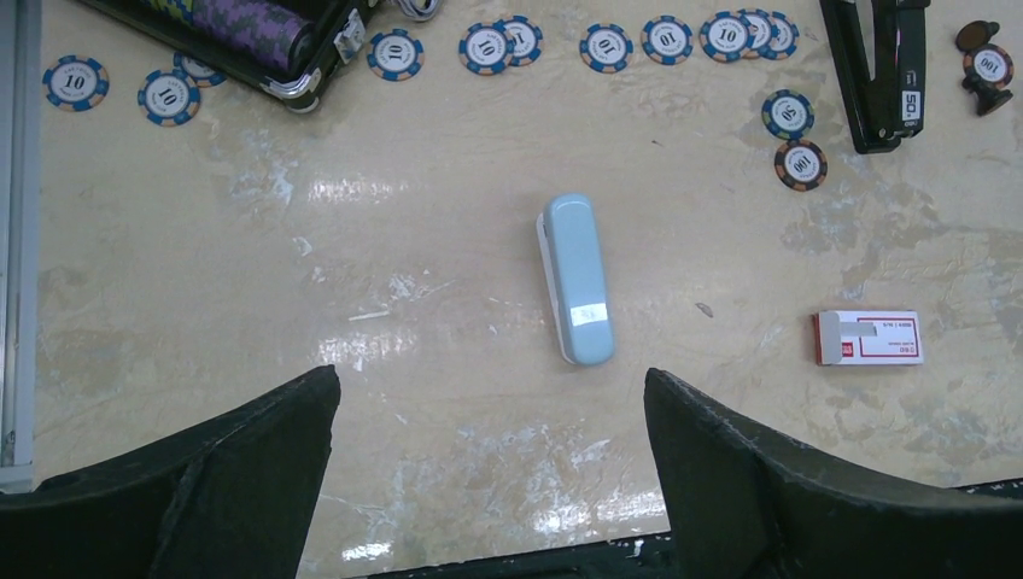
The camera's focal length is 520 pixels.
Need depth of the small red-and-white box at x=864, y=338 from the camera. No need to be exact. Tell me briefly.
35 centimetres or so.
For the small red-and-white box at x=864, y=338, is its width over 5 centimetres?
Nope
